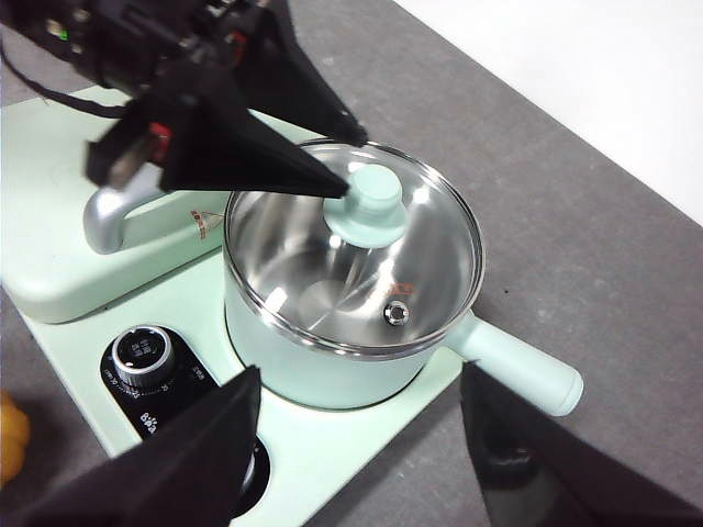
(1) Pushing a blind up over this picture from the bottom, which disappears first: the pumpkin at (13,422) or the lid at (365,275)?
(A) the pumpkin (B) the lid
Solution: A
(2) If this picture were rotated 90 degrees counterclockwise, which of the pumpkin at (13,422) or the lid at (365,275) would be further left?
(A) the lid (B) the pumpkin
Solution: A
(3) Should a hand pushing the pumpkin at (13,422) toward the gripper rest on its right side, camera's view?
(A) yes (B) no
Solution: B
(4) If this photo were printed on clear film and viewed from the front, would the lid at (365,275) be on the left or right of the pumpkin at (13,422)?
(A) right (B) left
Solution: A
